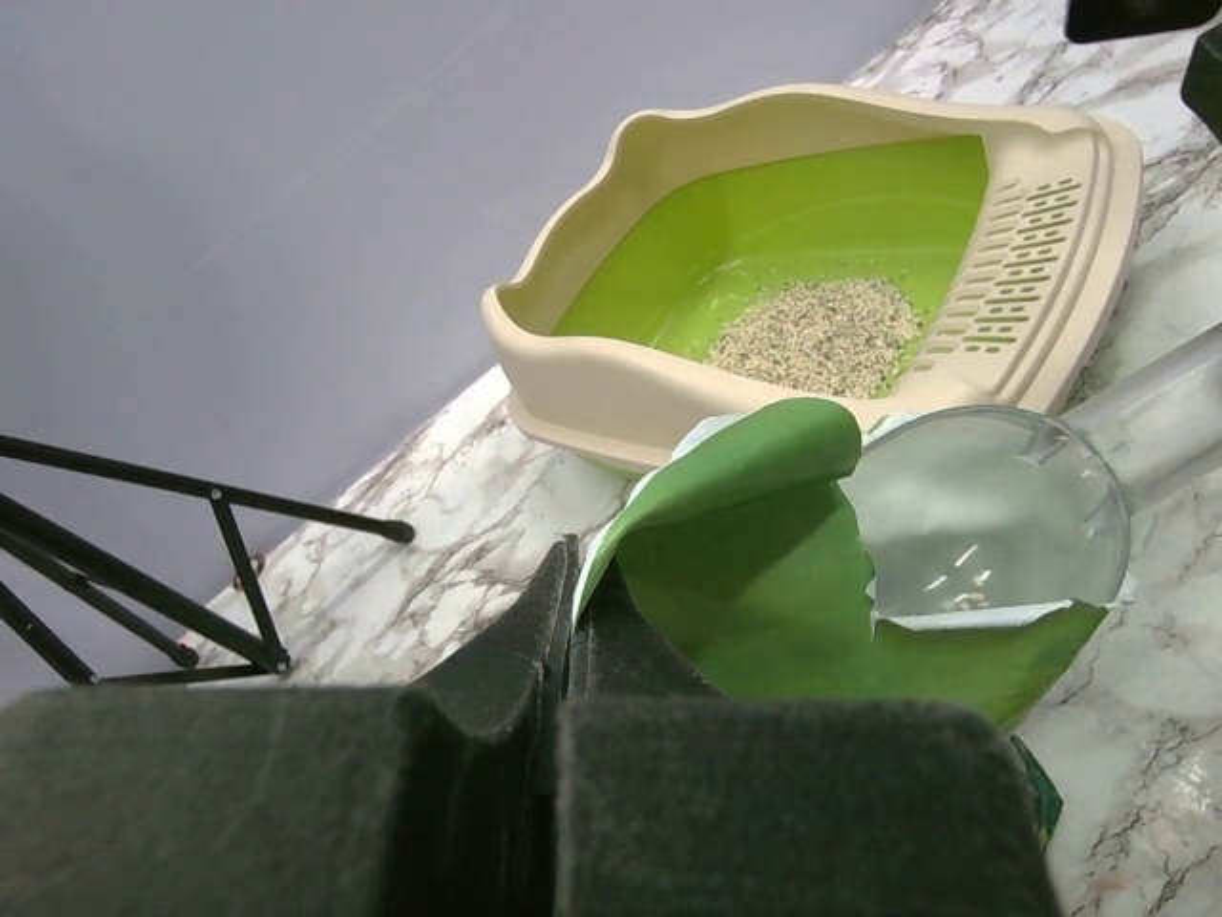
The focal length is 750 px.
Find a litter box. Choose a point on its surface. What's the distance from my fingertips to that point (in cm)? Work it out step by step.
Where the fingertips would meet: pixel (583, 562), depth ≈ 14.9 cm
Litter box: pixel (995, 211), depth ≈ 39.7 cm
Ahead = object depth - fingertip depth = 39.7 - 14.9 = 24.8 cm
Right of the fingertips ≈ 21.0 cm
Down from the fingertips ≈ -15.6 cm
Straight-line distance = √(ahead² + right² + down²) = √(24.8² + 21.0² + (-15.6)²) = 36.0 cm
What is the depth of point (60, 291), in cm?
57.7
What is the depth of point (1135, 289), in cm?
42.7
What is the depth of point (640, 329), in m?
0.616
